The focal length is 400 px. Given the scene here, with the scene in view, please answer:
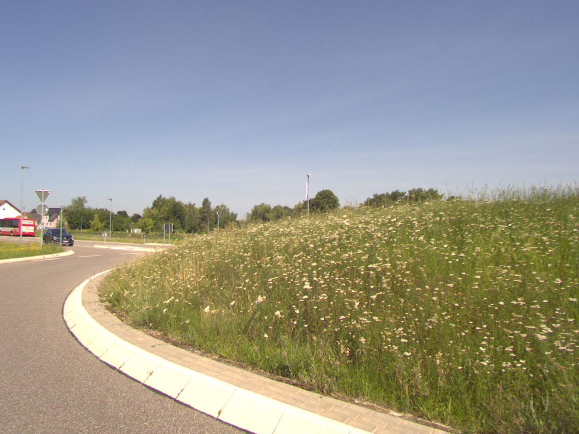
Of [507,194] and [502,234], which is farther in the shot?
[507,194]

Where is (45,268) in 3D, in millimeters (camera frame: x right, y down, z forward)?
(-9355, 1926, 14423)

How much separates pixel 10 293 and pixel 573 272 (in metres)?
10.2

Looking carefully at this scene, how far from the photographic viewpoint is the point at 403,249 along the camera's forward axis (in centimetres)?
549

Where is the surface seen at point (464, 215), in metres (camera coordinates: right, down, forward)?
(2.87, -0.03, 6.97)

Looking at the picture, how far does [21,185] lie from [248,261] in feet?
108

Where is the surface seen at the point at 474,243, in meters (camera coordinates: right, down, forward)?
(2.69, 0.38, 6.20)

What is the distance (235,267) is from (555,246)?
14.4 feet

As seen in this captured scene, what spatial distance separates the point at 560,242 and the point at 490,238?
31.3 inches

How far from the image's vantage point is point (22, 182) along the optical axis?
102 feet

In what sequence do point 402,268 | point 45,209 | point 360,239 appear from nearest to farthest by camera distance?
1. point 402,268
2. point 360,239
3. point 45,209

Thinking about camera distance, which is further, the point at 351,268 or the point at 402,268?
the point at 351,268

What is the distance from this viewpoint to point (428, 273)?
5.14m

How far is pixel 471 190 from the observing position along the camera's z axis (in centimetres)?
933

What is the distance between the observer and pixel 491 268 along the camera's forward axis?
4804 mm

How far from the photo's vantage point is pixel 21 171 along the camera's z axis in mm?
30881

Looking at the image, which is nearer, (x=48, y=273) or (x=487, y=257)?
(x=487, y=257)

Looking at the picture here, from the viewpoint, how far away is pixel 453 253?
18.9ft

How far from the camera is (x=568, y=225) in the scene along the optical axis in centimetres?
618

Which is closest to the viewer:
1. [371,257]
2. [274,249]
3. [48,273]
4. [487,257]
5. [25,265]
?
[487,257]

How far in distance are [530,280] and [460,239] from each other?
176 centimetres

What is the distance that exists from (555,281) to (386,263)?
198 cm

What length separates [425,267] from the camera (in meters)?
5.52
